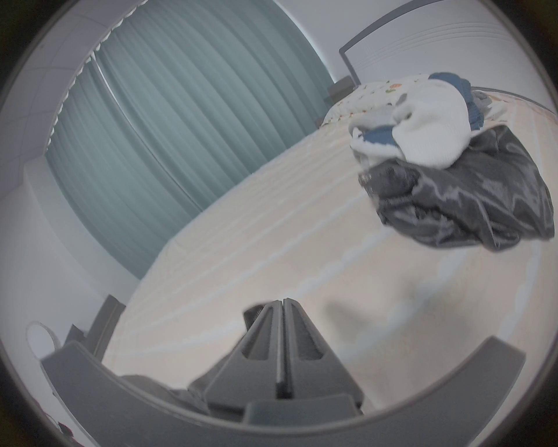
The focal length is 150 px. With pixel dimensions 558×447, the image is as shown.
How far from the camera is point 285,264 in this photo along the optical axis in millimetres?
200

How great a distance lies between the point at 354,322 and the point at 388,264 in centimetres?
6.1

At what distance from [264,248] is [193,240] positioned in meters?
0.489

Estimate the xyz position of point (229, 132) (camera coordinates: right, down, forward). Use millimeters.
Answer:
(-408, -757, 1112)

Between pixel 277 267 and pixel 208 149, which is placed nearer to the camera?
pixel 277 267

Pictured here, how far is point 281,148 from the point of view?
1.250 meters

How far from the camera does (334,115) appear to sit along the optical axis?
0.764 metres

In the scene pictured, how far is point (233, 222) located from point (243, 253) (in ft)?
0.621

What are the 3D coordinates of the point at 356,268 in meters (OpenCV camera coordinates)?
(0.078, 0.045, 0.138)

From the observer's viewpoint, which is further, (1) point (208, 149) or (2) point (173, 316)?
(1) point (208, 149)

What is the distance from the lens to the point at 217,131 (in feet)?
3.567

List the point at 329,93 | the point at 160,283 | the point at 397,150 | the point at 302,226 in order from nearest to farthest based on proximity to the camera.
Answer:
the point at 397,150 < the point at 302,226 < the point at 160,283 < the point at 329,93

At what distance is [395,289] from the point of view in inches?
3.99

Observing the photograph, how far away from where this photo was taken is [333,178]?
0.299 metres

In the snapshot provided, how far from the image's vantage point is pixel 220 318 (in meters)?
0.188

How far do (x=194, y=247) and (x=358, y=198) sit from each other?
1.789 ft

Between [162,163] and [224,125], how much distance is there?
660 mm

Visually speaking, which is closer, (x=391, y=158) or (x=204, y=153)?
(x=391, y=158)

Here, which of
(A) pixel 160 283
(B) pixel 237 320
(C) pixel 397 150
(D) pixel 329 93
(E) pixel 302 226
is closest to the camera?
(C) pixel 397 150

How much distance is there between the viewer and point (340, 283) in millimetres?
136

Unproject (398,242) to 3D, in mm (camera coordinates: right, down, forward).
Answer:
(120, 19, 127)

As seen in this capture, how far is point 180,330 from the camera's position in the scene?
0.686 ft

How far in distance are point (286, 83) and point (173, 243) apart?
5.055 feet
